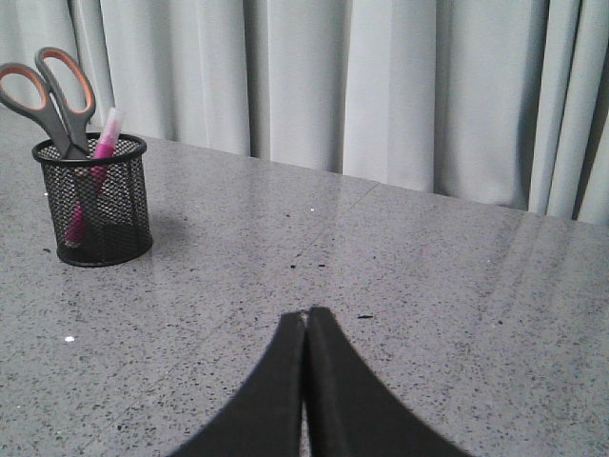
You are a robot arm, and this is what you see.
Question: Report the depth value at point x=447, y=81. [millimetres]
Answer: 597 millimetres

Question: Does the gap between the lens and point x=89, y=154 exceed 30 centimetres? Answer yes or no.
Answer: Yes

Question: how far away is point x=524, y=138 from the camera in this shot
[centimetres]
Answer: 58.4 centimetres

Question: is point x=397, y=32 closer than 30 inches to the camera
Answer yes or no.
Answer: Yes

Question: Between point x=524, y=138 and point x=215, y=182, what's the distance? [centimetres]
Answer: 39.5 centimetres

